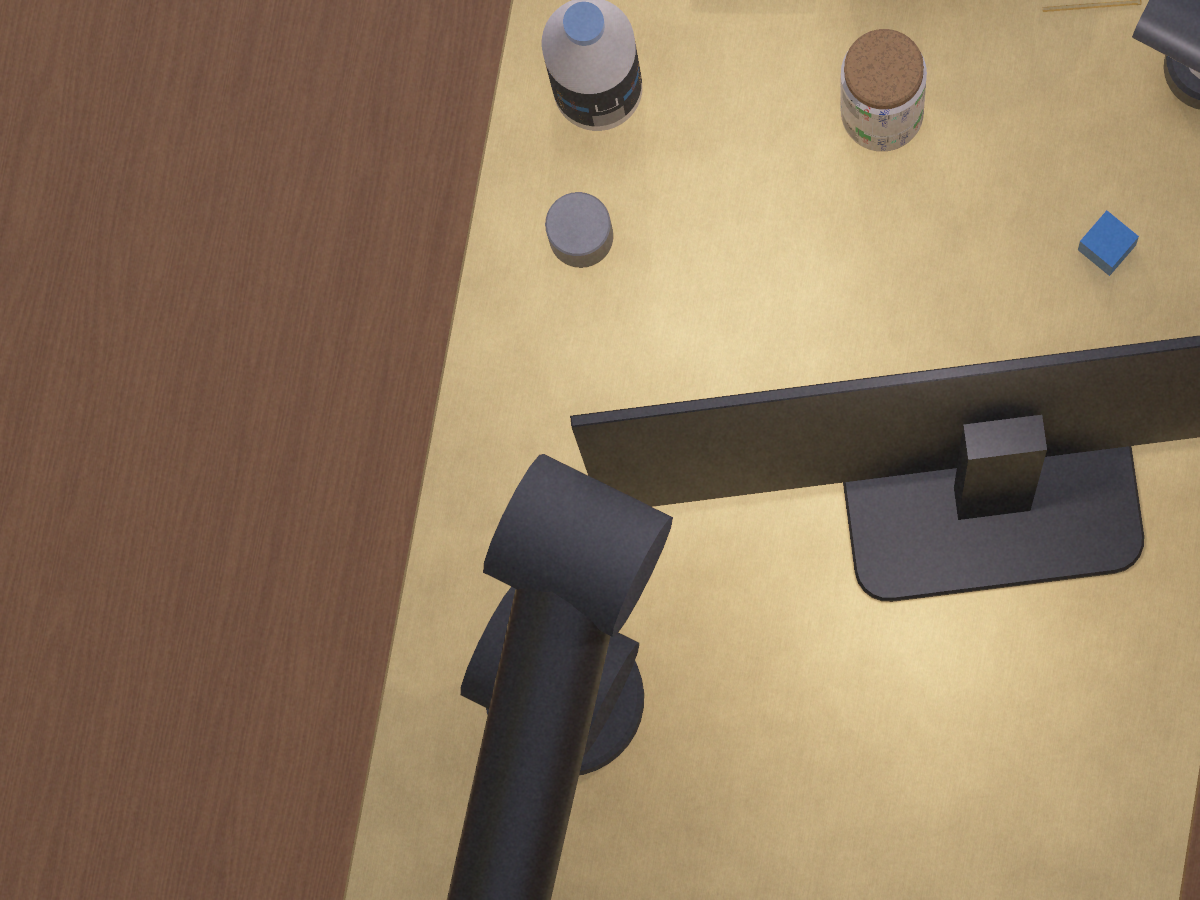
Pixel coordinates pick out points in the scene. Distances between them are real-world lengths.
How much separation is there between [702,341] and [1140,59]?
0.403m

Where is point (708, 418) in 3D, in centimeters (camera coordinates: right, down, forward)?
(7.2, -2.1, 289.1)

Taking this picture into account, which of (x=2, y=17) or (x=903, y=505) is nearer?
(x=903, y=505)

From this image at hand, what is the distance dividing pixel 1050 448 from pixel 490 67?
1.260 metres

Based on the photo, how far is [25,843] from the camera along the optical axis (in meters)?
4.186

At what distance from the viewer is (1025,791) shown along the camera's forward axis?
325.6 centimetres

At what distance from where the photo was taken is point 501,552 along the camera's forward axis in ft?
9.513

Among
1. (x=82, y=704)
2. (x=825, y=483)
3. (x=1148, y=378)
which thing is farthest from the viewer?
(x=82, y=704)

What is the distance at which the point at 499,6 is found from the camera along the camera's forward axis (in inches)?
169.43

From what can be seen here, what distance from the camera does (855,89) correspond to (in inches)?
126.47

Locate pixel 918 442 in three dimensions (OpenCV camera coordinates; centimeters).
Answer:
(22.6, -0.5, 308.1)

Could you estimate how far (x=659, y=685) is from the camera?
3284 mm

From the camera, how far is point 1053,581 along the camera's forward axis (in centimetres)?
327.9

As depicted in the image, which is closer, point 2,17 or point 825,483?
point 825,483

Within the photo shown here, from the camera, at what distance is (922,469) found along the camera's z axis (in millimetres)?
3197

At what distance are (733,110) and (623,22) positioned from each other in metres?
0.165

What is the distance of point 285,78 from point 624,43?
113.1 cm
